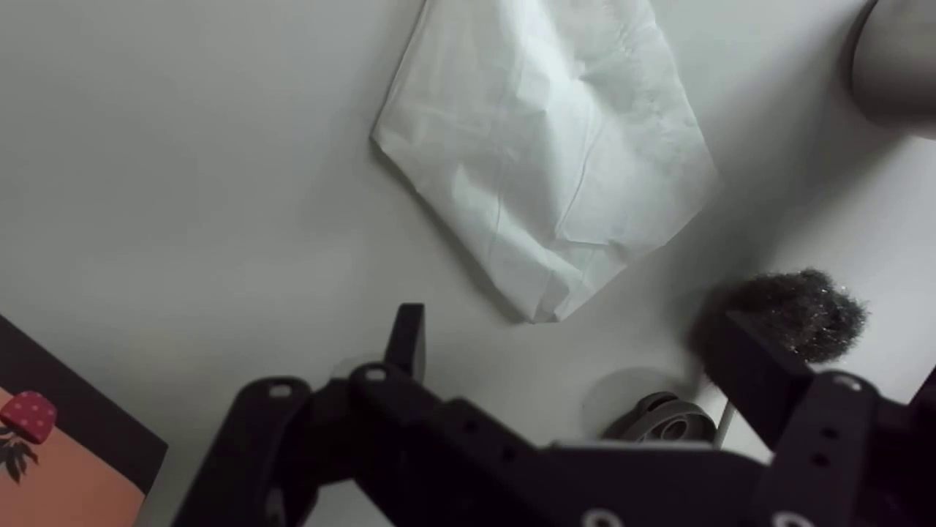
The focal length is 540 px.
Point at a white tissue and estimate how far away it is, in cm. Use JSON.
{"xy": [537, 132], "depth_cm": 29.3}
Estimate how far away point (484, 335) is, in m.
0.343
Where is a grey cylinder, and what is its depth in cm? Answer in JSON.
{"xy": [895, 52], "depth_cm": 28.5}
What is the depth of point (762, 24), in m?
0.293
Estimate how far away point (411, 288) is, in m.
0.318
